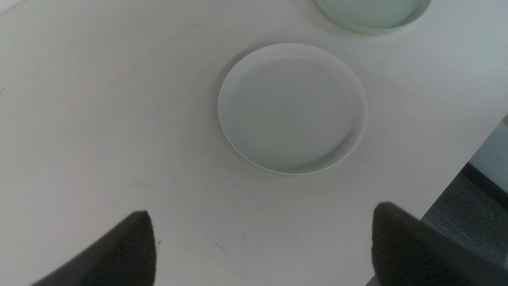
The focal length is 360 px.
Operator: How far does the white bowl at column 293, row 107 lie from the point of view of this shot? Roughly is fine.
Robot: ~472 mm.
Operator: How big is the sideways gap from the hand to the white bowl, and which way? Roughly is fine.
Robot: 48 mm to the right.
